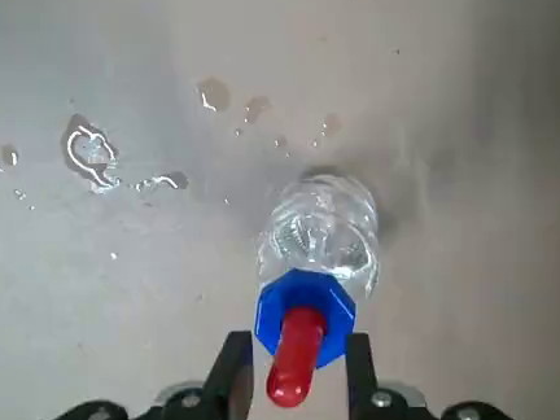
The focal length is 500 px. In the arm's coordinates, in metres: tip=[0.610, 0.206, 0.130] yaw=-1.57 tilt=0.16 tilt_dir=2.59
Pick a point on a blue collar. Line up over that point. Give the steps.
Blue collar: pixel (335, 305)
Spot straight below the gripper: (300, 356)
Gap right in the picture ≈ 0.009 m
Gap up in the picture ≈ 0.007 m
Picture right, in the arm's axes = (cos(yaw), sin(yaw)) = (cos(-1.57), sin(-1.57)) = (0.001, -1.000)
Picture up, in the arm's axes = (-sin(yaw), cos(yaw)) = (1.000, 0.001)
Move = gap right × picture right + gap up × picture up = 0.009 × (0.001, -1.000) + 0.007 × (1.000, 0.001) = (0.007, -0.009) m
New position = tip + move = (0.610, 0.206) + (0.007, -0.009) = (0.617, 0.197) m
Length of the move = √(0.007² + (-0.009)²) = 0.011 m
Lined up already (within 0.02 m)? 0.011 < 0.02, so yes
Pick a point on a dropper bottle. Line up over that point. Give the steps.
Dropper bottle: pixel (320, 231)
Spot straight below the gripper: (300, 356)
Gap right in the picture ≈ 0.000 m
Gap up in the picture ≈ 0.019 m
Picture right, in the arm's axes = (cos(yaw), sin(yaw)) = (cos(-1.57), sin(-1.57)) = (0.001, -1.000)
Picture up, in the arm's axes = (-sin(yaw), cos(yaw)) = (1.000, 0.001)
Move = gap right × picture right + gap up × picture up = 0.000 × (0.001, -1.000) + 0.019 × (1.000, 0.001) = (0.019, 0.000) m
New position = tip + move = (0.610, 0.206) + (0.019, 0.000) = (0.629, 0.206) m
Length of the move = √(0.019² + 0.000²) = 0.019 m
Lined up already (within 0.02 m)? 0.019 < 0.02, so yes
